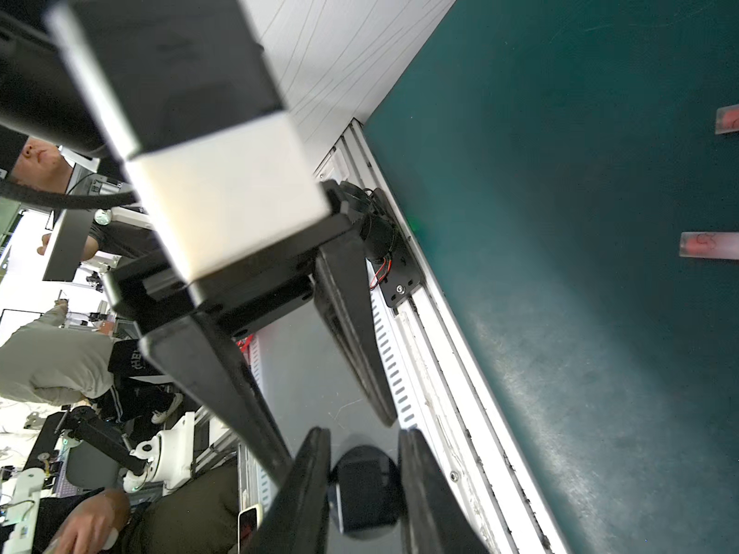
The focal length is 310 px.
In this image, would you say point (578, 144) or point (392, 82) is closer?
point (578, 144)

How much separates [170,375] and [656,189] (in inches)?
15.26

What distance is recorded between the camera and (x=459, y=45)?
1.642 ft

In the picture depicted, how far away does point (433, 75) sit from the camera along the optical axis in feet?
1.719

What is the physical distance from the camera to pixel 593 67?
0.347 m

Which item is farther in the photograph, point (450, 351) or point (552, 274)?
point (450, 351)

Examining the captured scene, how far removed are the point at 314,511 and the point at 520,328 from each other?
12.56 inches

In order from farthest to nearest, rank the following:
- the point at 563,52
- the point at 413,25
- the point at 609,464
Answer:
1. the point at 413,25
2. the point at 563,52
3. the point at 609,464

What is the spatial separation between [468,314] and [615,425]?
0.159 meters

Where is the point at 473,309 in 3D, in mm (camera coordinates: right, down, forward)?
(123, 36, 376)

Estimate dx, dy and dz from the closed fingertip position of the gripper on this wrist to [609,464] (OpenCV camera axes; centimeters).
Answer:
(19.8, 9.4, 16.7)

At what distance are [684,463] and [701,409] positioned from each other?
0.128ft

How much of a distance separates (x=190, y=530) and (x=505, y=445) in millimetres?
764

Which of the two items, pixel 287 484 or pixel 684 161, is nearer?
pixel 287 484

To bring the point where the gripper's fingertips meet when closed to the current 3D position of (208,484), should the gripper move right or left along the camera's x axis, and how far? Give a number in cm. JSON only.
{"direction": "left", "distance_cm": 37.9}

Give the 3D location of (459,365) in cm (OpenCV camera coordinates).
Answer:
(10.5, 9.6, 37.1)

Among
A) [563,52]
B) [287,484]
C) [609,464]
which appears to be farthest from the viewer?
[563,52]

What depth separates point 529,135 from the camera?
379 millimetres

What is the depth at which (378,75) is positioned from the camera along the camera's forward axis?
583 millimetres

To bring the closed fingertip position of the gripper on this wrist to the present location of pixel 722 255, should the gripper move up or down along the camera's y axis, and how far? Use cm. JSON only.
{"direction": "up", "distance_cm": 6.4}

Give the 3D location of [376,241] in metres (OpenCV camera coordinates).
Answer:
(0.011, -0.050, 0.462)

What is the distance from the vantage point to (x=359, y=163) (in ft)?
1.977

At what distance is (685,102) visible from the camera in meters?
0.284

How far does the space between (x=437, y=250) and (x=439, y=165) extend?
0.127 m

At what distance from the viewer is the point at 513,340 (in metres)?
0.337

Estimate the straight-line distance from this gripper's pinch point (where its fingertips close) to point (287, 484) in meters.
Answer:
0.031

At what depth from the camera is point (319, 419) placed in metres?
0.516
